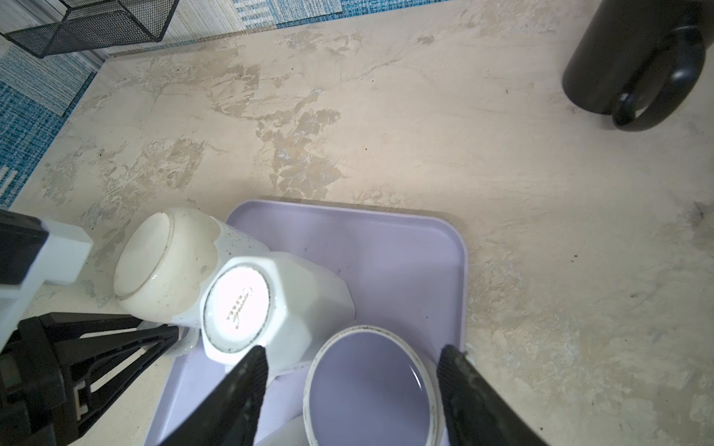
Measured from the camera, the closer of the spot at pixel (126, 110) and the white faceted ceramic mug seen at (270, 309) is the white faceted ceramic mug seen at (270, 309).
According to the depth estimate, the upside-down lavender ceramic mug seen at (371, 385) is 13.8 cm from the camera.
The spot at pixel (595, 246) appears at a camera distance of 20.7 cm.
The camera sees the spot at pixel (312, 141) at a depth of 32.8 cm.
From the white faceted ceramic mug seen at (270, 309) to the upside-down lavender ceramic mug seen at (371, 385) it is 6.8 cm.
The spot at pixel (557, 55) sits 27.7 cm from the camera.
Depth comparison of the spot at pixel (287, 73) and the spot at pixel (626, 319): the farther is the spot at pixel (287, 73).
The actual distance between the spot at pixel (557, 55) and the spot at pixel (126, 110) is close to 69.1 cm.
